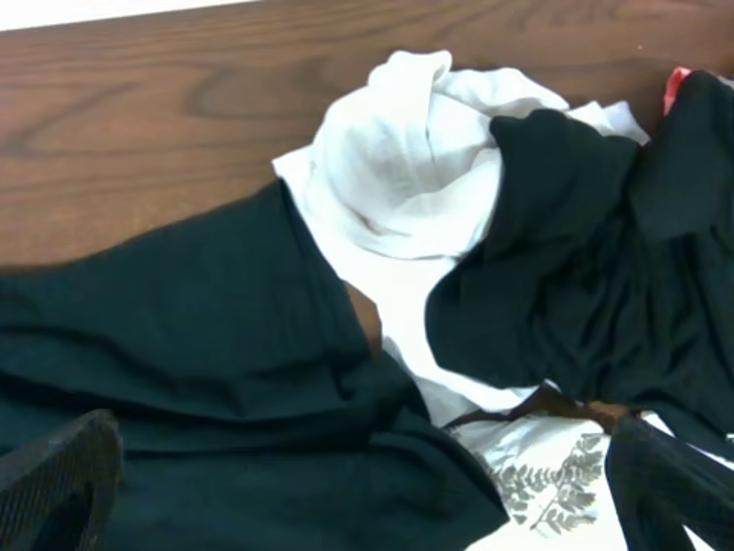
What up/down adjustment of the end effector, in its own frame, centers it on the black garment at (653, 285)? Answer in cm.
down: 6.5 centimeters
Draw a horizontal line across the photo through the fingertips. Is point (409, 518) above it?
no
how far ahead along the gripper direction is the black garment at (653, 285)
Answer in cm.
20.9 centimeters
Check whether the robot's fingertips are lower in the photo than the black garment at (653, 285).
yes
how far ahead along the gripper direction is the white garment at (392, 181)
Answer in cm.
23.4 centimeters
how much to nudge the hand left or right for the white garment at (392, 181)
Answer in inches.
right: 0.7 inches
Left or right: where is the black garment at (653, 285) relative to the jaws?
right
